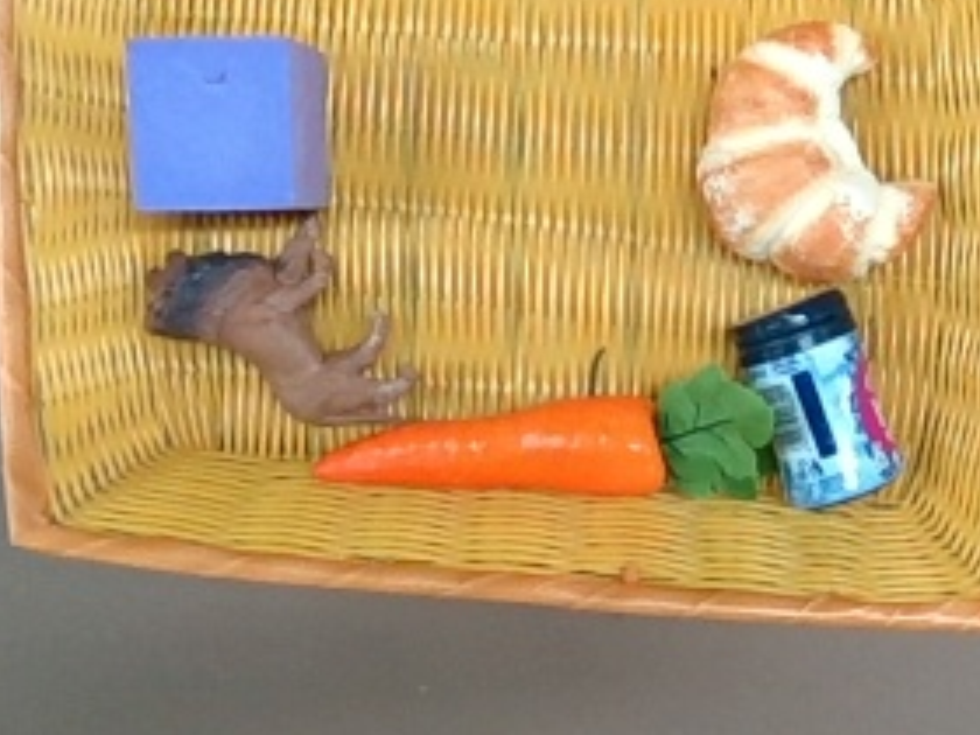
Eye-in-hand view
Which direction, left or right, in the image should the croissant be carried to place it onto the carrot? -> Left.
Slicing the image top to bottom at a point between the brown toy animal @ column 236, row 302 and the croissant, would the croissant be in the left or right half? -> Right.
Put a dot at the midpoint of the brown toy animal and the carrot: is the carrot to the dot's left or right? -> Right.
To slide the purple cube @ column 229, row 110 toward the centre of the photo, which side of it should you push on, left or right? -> Left.
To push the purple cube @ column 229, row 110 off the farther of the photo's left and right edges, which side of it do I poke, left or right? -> Left.
